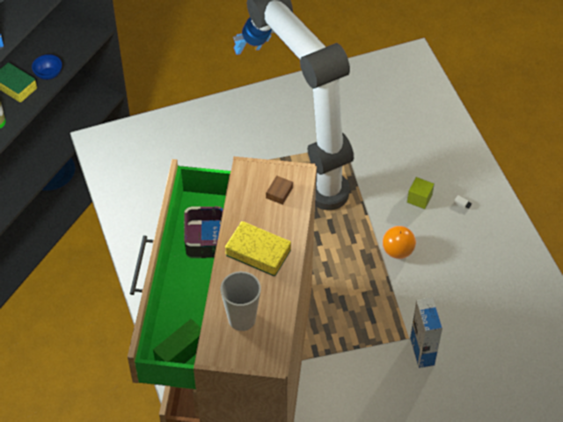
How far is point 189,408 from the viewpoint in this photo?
271.6 cm

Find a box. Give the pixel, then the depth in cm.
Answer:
[426,332], 278.7 cm

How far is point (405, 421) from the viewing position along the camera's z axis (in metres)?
2.841

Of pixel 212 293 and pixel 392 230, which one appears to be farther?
pixel 392 230

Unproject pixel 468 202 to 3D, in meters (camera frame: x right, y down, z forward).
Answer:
(0.475, -0.021, 3.185)

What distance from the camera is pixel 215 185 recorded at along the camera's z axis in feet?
8.970

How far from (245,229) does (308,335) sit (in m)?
0.528

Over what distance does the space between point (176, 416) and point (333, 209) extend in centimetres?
74.4

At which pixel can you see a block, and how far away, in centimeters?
(179, 345), 247.4 centimeters

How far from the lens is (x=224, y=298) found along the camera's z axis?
2340 millimetres

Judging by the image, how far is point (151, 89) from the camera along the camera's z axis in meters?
4.376

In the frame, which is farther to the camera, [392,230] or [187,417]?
[392,230]

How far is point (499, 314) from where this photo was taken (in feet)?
9.866

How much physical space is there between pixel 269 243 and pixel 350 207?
0.713 m

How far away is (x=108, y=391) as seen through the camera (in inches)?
145.14

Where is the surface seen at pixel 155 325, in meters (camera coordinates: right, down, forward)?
(-0.259, 0.235, 2.568)

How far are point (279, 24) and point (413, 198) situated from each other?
56.3 centimetres

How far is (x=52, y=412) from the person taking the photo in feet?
11.963

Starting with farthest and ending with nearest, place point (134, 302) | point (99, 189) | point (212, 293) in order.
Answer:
point (99, 189) → point (134, 302) → point (212, 293)
